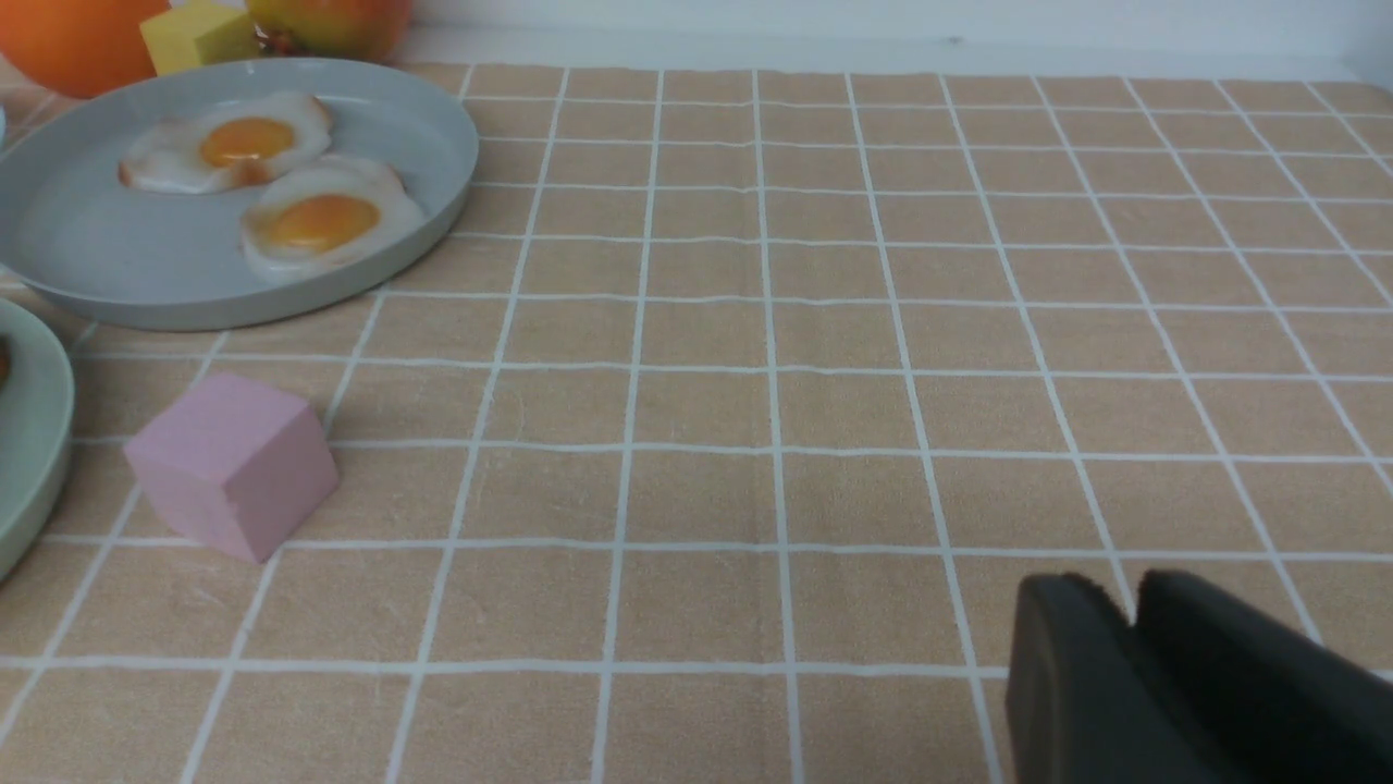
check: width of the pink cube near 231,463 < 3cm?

No.

